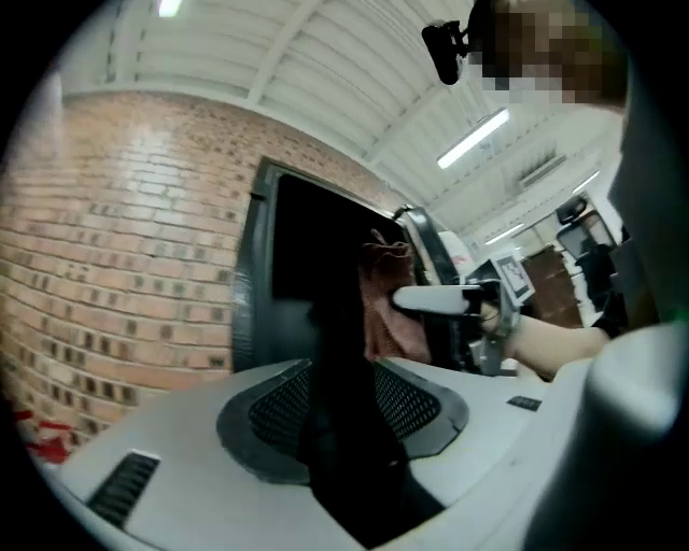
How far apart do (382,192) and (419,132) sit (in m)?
1.01

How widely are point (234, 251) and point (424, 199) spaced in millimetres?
3070

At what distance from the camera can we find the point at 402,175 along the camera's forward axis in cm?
213.6

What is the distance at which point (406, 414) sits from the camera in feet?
0.23

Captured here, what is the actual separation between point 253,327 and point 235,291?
1.38 inches

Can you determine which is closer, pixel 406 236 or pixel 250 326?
pixel 250 326

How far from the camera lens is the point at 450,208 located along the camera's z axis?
2.85 metres

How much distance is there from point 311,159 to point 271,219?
112.6 centimetres

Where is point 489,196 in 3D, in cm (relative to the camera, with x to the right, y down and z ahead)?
(299.6, -159.1, 253.7)

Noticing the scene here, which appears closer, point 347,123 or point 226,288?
point 226,288

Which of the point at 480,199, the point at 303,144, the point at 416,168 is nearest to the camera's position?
the point at 303,144

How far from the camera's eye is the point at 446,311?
14.7cm

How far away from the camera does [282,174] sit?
224mm

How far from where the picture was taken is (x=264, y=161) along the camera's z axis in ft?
0.70

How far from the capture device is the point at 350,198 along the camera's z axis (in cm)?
30.3

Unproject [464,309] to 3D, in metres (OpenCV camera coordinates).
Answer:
(0.124, 0.039, 0.145)

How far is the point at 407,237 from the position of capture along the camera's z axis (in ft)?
1.26
